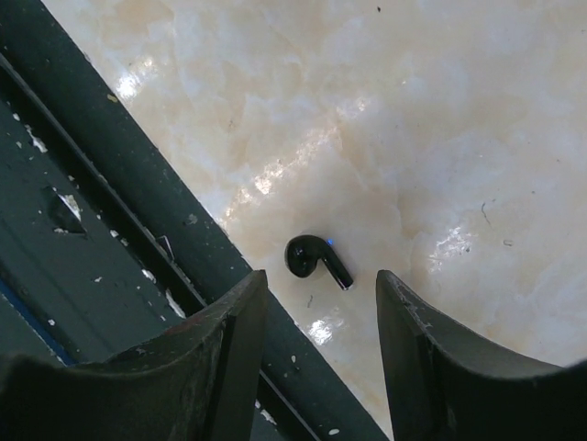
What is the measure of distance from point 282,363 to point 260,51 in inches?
5.36

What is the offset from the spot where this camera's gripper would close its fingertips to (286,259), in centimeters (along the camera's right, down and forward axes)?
(-1.3, -0.5, 1.8)

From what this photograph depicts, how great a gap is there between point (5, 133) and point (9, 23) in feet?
0.149

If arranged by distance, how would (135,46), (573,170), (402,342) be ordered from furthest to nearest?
(135,46) > (573,170) > (402,342)

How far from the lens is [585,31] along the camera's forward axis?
13.3 centimetres

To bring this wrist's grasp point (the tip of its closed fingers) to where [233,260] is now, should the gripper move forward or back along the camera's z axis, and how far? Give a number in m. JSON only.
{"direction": "forward", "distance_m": 0.031}

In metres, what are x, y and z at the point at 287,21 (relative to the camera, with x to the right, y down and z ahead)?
(-0.002, -0.076, 0.153)

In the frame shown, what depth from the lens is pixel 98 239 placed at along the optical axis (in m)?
0.186

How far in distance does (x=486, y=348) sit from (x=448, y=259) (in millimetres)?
86

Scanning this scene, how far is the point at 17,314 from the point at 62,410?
0.189 m

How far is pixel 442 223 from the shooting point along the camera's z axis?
156 millimetres

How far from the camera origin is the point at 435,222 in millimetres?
156

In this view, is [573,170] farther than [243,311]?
Yes

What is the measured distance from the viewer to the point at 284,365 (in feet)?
0.612

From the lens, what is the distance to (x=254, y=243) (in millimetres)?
173

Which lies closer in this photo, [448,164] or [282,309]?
[448,164]

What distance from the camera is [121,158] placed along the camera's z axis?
180 millimetres

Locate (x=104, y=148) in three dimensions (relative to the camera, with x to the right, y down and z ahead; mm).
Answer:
(-82, -31, 181)

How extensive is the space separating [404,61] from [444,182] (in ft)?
0.161

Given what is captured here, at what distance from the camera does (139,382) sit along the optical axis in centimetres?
4.9

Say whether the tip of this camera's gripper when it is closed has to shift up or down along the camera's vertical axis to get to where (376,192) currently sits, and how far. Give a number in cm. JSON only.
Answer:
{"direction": "up", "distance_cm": 3.3}

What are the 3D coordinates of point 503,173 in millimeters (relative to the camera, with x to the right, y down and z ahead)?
(82, -19, 148)

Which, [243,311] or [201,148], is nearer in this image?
[243,311]

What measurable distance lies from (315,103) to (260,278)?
7.3 cm

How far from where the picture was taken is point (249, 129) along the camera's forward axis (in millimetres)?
164

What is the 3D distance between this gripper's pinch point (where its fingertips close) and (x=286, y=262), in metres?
0.023

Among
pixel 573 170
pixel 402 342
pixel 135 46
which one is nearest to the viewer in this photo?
pixel 402 342
